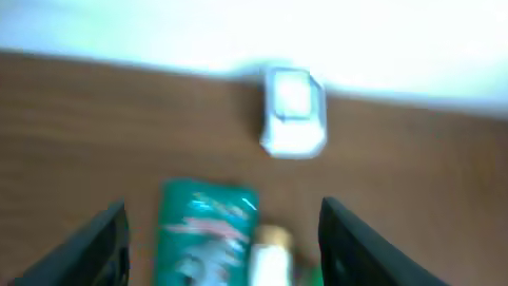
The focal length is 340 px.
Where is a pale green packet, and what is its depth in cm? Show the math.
Position in the image: (208, 211)
Endpoints: (158, 231), (251, 239)
Span in pixels = √((251 - 158)² + (239 - 231)²) = 93 px
Actual span ≈ 13.4 cm
Distance = focal length · actual span / span in pixels = 340 · 13.4 / 93 = 49.0 cm
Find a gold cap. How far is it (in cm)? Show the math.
Position in the image: (273, 234)
Endpoints: (256, 232), (292, 239)
Span in pixels = √((292 - 256)² + (239 - 232)²) = 37 px
Actual span ≈ 5.0 cm
Distance = focal length · actual span / span in pixels = 340 · 5.0 / 37 = 45.9 cm
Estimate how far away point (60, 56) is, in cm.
59.9
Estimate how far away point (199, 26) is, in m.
0.533
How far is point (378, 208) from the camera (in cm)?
57.7
